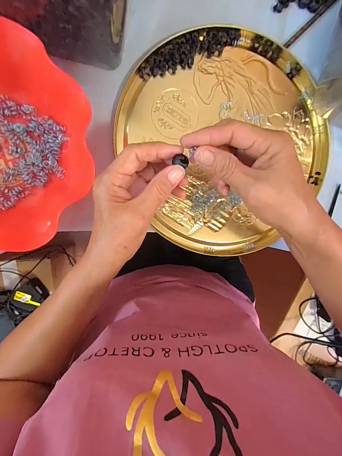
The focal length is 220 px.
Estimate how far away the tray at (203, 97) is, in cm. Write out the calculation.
Endpoints: (221, 25), (221, 255)
Real span ~ 32.4 cm
Span in pixels = 255 - 25 = 230 px
Depth = focal length * real span / span in pixels = 220 * 32.4 / 230 = 31.0 cm
